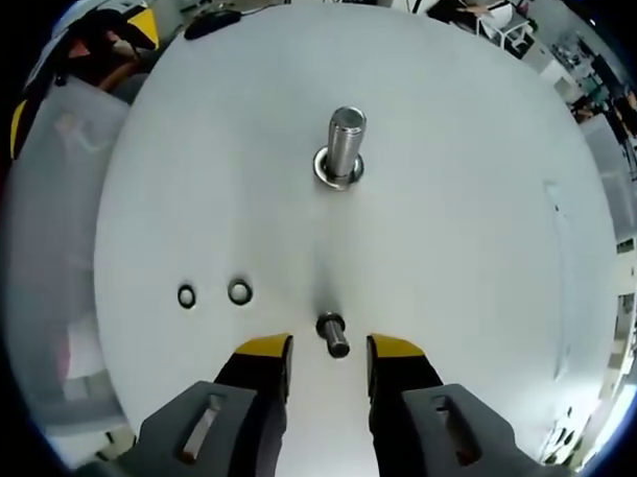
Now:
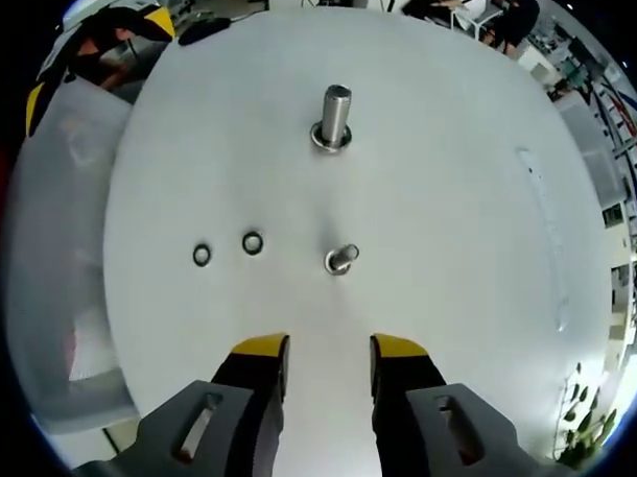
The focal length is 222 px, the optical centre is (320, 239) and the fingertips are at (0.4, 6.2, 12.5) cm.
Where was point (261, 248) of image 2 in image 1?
[249, 298]
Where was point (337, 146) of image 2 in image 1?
[345, 183]
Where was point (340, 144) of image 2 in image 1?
[349, 180]
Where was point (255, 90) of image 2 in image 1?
[258, 102]
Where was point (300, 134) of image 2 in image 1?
[303, 161]
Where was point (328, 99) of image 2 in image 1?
[335, 128]
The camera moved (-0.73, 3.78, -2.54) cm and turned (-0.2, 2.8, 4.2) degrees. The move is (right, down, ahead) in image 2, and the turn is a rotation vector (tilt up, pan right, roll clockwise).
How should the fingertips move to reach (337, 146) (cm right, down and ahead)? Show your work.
In image 1: (345, 183)
Lens distortion: too large to triangulate
Estimated depth ≈ 17.7 cm
Right of the camera ≈ 1.5 cm
Down from the camera ≈ -7.9 cm
From the fingertips = (right, down, depth) − fingertips = (1.5, -7.9, 17.7) − (0.4, 6.2, 12.5) = (1.1, -14.1, 5.2) cm
Between the fingers? no
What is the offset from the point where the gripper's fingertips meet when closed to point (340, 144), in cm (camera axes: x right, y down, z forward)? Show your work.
In image 1: (349, 180)
Lens distortion: too large to triangulate
Estimated depth ≈ 17.7 cm
Right of the camera ≈ 1.7 cm
Down from the camera ≈ -8.1 cm
From the fingertips = (right, down, depth) − fingertips = (1.7, -8.1, 17.7) − (0.4, 6.2, 12.5) = (1.3, -14.3, 5.2) cm
Between the fingers? no
